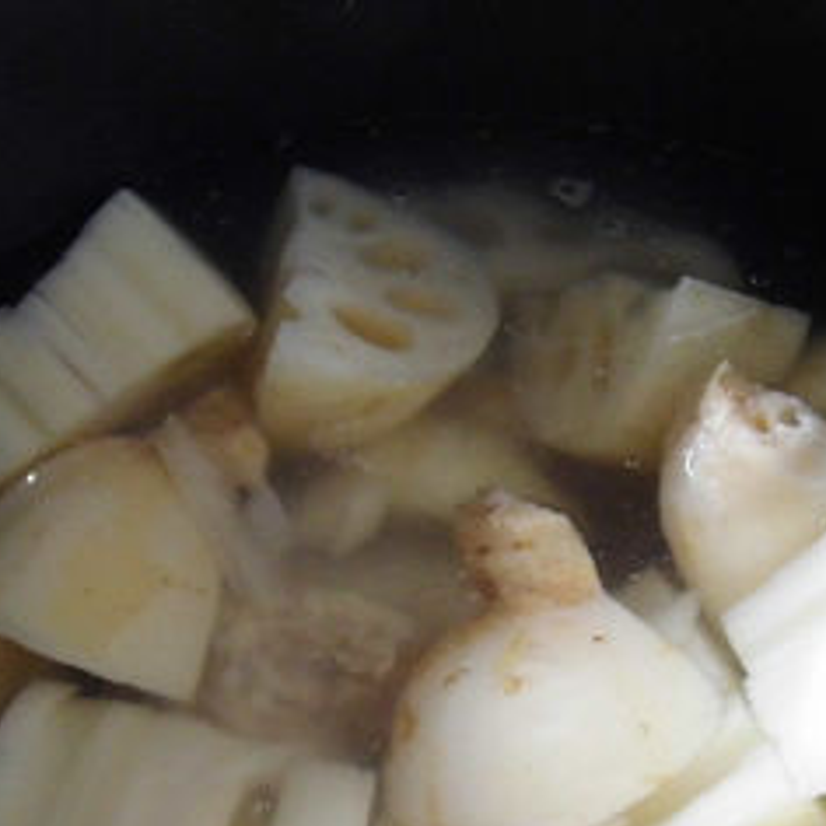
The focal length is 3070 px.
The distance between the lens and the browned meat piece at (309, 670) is 46.3 centimetres.
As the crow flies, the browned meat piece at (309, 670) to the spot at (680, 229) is 11.6 centimetres.
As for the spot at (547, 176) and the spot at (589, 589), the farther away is the spot at (547, 176).
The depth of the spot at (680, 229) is 52.7 centimetres.
